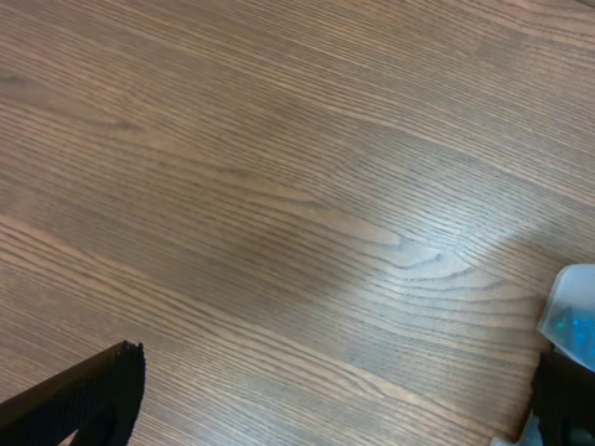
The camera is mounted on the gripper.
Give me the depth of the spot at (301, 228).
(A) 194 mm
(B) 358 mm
(B) 358 mm
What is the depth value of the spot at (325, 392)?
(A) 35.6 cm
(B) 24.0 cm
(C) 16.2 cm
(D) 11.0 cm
(A) 35.6 cm
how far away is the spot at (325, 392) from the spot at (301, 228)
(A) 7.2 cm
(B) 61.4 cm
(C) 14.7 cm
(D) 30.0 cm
(C) 14.7 cm
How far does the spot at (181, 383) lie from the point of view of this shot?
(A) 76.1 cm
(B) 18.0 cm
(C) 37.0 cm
(C) 37.0 cm
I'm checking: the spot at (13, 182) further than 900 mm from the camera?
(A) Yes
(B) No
(B) No
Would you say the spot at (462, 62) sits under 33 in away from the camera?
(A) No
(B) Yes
(B) Yes
